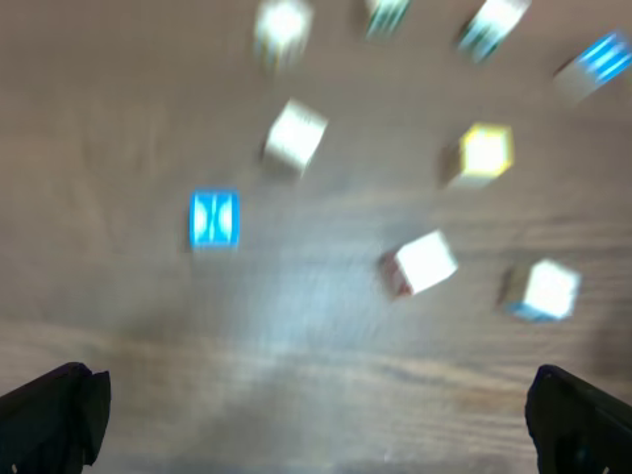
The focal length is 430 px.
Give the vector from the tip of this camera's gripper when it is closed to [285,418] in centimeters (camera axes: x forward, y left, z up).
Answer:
(18.0, 1.6, -8.3)

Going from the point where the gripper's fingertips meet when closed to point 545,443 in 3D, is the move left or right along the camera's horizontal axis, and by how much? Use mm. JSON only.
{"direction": "right", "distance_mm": 51}

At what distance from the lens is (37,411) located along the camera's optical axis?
0.240 feet

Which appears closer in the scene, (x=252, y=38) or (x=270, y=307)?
(x=270, y=307)

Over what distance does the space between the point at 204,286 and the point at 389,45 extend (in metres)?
0.252

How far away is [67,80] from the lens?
0.308 meters

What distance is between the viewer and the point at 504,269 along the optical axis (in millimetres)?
330

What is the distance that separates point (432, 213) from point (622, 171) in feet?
0.601

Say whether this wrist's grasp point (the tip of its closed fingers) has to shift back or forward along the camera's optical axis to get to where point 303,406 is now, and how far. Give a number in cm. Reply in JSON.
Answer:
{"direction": "forward", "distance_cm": 18.4}

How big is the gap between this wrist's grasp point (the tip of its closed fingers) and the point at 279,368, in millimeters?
196

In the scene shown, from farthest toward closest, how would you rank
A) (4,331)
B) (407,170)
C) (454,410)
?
(407,170)
(454,410)
(4,331)

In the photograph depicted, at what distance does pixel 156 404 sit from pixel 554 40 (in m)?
0.452

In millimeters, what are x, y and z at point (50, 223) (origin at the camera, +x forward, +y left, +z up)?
(281, 179, 9)

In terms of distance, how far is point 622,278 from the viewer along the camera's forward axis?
13.63 inches

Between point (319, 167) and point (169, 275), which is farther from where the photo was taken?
point (319, 167)

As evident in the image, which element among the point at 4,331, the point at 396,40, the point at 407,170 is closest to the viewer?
the point at 4,331

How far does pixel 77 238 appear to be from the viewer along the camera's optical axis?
0.923ft

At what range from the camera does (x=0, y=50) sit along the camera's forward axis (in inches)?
12.03

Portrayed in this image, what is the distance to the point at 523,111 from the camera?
37.2 centimetres

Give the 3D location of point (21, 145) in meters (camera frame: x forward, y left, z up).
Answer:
(0.291, 0.206, 0.064)

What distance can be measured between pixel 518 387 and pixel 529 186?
0.159 metres

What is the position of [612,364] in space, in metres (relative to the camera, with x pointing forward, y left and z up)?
(0.326, -0.223, -0.096)

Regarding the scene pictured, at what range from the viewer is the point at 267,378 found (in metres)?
0.280

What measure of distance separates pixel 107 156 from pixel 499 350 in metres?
0.315

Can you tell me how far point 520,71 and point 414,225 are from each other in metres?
0.183

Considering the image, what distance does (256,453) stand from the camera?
267 mm

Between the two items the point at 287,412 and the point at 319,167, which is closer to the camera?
the point at 287,412
